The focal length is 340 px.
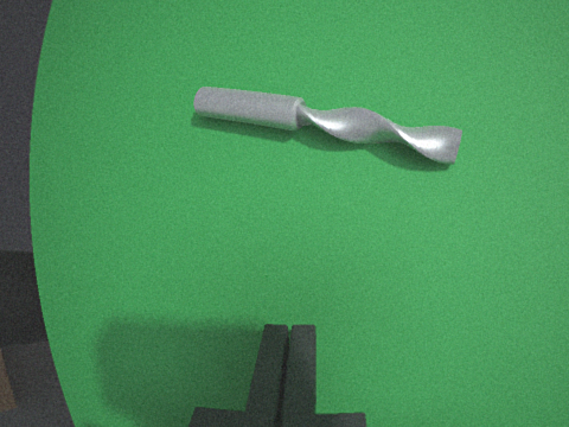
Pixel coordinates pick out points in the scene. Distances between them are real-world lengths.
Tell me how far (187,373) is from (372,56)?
0.144m

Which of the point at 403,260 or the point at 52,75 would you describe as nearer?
the point at 403,260

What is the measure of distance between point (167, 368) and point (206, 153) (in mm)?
91

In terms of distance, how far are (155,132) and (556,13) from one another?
0.184 meters

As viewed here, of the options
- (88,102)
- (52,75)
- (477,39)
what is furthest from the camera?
(52,75)

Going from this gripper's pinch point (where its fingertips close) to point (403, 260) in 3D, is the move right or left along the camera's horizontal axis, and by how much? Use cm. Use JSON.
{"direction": "right", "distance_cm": 3.6}

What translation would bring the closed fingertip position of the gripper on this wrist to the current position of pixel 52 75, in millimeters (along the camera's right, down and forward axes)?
(-169, -136, 89)

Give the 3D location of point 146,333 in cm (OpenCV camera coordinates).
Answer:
(-6.1, 5.2, 13.5)

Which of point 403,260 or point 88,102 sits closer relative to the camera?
point 403,260

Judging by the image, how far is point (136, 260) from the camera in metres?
0.140

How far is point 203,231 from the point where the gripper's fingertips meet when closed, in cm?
5.4

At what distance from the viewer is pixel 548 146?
9.1 centimetres

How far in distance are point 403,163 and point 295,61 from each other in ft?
0.195

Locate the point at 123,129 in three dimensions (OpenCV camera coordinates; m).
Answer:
(-0.080, -0.041, 0.154)

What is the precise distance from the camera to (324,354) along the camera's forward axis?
10.9 centimetres

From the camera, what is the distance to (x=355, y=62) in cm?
11.8

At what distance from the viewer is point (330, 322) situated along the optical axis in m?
0.110

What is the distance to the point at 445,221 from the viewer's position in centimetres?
10.1

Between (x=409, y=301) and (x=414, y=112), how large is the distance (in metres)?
0.064

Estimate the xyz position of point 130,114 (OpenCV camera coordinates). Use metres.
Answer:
(-0.077, -0.048, 0.153)

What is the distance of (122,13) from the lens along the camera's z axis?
0.173m

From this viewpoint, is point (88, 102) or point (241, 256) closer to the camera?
point (241, 256)

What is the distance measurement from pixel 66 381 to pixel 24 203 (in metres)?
2.124

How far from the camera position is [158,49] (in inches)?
6.08

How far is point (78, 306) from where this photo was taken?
0.152 meters

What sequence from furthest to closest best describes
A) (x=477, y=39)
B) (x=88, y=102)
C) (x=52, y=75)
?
(x=52, y=75) > (x=88, y=102) > (x=477, y=39)
